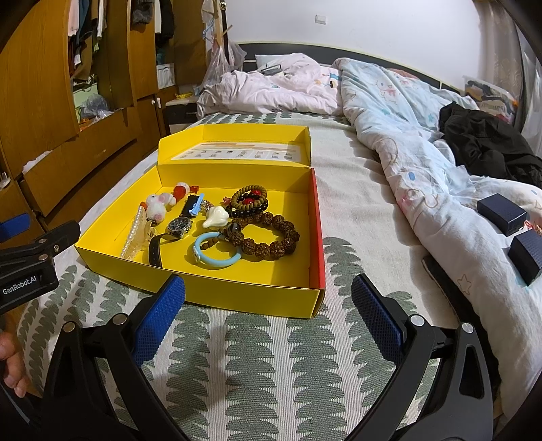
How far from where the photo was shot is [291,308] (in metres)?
0.18

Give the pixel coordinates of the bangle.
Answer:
(216, 254)

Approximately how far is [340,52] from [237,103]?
106.0 centimetres

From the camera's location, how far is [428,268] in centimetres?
25.3

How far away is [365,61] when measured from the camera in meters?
1.15

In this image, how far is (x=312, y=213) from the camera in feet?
0.92

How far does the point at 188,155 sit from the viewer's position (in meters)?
0.45

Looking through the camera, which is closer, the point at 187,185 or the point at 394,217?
the point at 394,217

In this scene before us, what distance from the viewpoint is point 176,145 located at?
1.498 ft

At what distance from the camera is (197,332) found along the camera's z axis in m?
0.19

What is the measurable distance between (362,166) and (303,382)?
47.0 cm

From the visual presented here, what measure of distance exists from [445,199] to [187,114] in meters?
1.65

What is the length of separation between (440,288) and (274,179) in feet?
1.13

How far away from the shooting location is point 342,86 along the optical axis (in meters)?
0.85

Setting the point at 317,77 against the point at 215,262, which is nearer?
the point at 215,262

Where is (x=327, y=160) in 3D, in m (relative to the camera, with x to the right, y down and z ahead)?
(0.141, -0.134, 0.471)

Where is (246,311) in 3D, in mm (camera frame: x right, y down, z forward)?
(-22, 96, 199)

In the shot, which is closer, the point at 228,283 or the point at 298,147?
the point at 228,283
